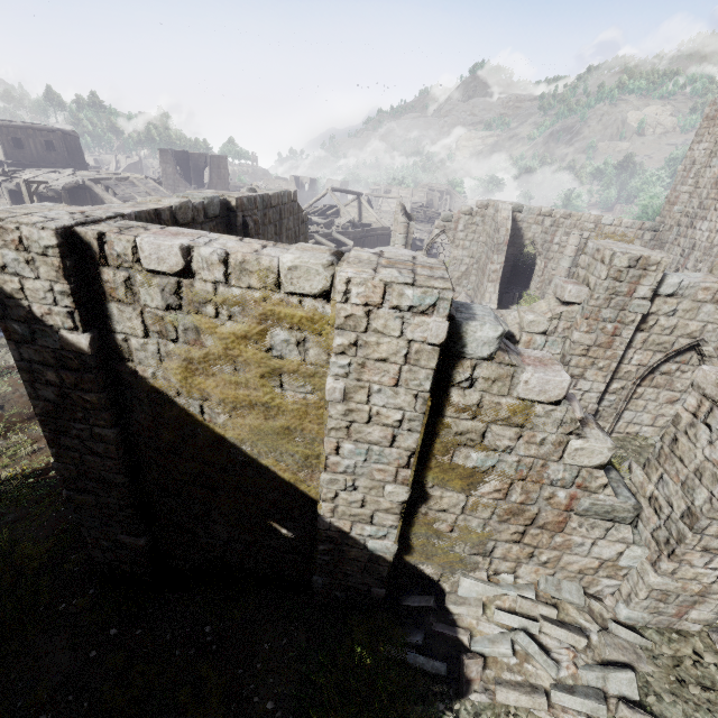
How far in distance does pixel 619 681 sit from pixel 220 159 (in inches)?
2230

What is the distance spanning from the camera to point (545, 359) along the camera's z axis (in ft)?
16.3

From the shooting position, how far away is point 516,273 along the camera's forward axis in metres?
24.0

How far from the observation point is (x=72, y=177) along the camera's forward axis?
1069 inches

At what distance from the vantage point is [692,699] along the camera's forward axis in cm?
530

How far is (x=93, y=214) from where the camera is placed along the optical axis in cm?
496

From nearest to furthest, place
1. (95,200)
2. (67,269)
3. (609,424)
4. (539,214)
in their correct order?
(67,269), (609,424), (539,214), (95,200)

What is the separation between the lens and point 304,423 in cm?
535

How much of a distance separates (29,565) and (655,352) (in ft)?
52.0

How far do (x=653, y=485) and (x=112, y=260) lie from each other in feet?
28.7

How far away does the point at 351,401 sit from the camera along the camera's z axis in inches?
185

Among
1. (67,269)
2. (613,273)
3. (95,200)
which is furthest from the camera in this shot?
(95,200)

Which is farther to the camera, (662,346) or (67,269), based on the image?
(662,346)

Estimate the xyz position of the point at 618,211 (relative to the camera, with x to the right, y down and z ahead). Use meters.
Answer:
(48.15, -27.35, 66.56)

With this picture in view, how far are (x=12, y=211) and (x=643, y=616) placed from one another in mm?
11258

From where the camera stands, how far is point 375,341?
4.27m

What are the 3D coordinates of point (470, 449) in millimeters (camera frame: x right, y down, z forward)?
(1638, 1326, 5270)

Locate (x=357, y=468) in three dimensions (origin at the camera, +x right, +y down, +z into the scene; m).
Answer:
(-0.02, 1.60, 5.26)

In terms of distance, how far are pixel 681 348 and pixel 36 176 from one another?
3874 centimetres

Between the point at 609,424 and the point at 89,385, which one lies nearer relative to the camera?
the point at 89,385

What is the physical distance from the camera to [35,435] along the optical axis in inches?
489

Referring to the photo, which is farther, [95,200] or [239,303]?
[95,200]

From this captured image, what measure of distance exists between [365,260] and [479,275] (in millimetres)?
19069
